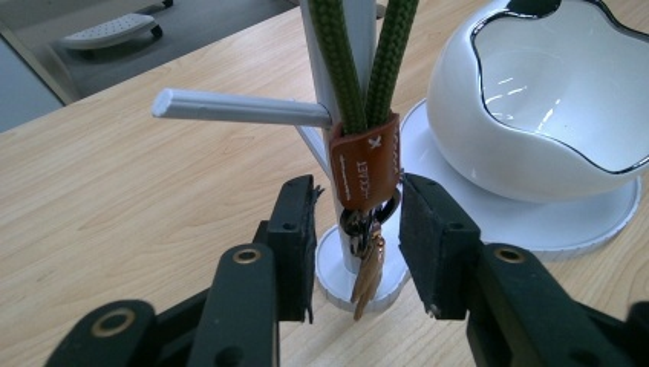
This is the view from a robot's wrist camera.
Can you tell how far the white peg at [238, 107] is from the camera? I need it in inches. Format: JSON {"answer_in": 3.3}
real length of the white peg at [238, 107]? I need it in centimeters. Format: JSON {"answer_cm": 4.1}
